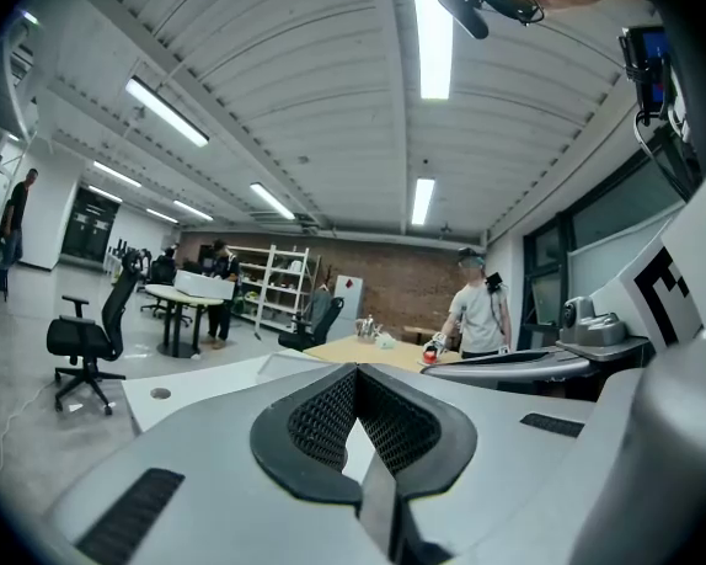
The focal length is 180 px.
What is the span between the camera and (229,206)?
407.7 cm

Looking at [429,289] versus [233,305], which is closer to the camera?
[233,305]

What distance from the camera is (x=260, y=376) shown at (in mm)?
558

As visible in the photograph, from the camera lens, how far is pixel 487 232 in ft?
10.608

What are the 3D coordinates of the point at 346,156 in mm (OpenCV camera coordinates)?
(-88, -1615, 2105)

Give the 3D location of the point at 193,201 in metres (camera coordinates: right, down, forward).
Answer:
(-4.347, -2.158, 3.883)

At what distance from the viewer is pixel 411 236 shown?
3.688m

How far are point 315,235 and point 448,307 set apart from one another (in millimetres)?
3482

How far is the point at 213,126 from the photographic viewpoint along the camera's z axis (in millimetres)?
1400

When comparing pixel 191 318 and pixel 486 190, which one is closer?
pixel 486 190

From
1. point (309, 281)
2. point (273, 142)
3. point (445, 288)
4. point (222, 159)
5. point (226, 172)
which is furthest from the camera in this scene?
point (309, 281)

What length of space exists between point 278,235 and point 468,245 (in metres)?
4.658

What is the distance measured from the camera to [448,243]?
345.3cm

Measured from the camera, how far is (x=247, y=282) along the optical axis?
166.92 inches

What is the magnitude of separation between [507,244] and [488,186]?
1219 millimetres

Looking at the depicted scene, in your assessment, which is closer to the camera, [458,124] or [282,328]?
[458,124]

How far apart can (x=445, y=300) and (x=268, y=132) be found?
13.789 ft

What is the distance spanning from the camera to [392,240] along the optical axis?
3862 millimetres

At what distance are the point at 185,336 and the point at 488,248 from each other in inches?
224.60

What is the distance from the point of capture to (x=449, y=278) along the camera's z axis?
3735 millimetres

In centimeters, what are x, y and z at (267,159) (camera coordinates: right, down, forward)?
(-122.3, -174.2, 220.3)

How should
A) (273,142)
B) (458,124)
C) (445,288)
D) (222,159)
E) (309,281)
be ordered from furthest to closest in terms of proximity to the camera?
(309,281) > (445,288) > (222,159) > (273,142) > (458,124)

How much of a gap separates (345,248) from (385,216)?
1251 mm
